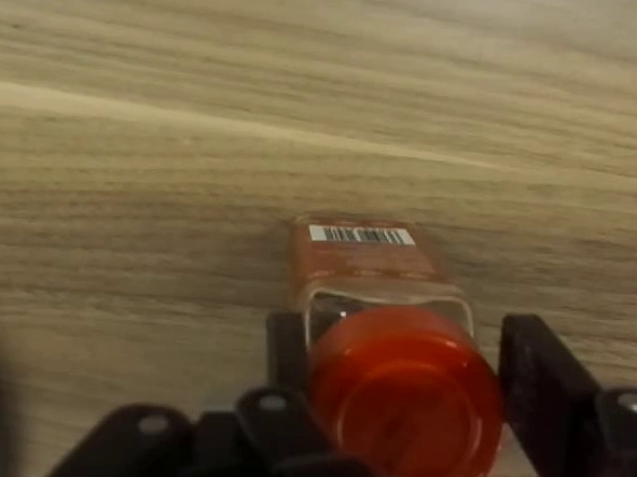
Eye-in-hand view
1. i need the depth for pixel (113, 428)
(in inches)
About 4.5in
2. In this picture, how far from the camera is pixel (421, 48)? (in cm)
About 25.2cm
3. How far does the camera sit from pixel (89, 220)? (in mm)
About 257mm
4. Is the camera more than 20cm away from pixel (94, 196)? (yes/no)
Yes
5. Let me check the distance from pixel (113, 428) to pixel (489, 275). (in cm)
About 18.3cm
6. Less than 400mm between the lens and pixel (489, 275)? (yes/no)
Yes
